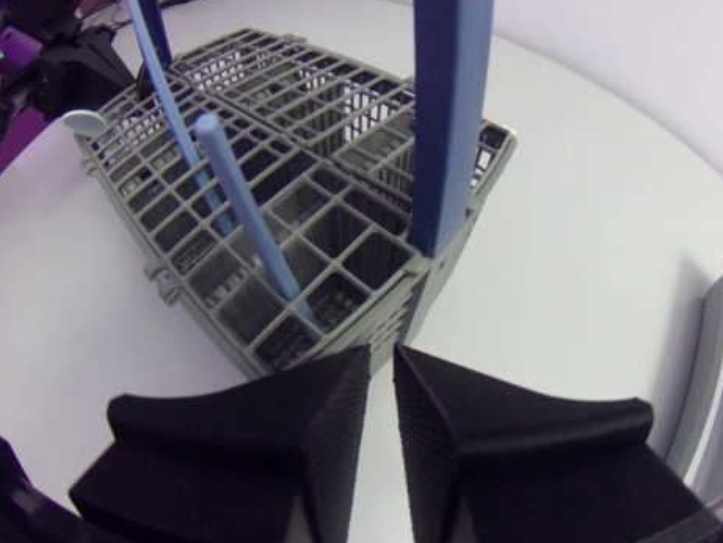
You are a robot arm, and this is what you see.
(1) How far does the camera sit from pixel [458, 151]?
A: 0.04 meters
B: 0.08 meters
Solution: B
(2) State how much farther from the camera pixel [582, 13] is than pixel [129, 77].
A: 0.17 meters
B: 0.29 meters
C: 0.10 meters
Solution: A
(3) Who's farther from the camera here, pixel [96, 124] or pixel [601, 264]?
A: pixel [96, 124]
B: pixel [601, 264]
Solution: B
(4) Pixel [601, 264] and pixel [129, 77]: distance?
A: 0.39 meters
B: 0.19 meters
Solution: A
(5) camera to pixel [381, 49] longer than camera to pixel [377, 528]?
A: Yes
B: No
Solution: A
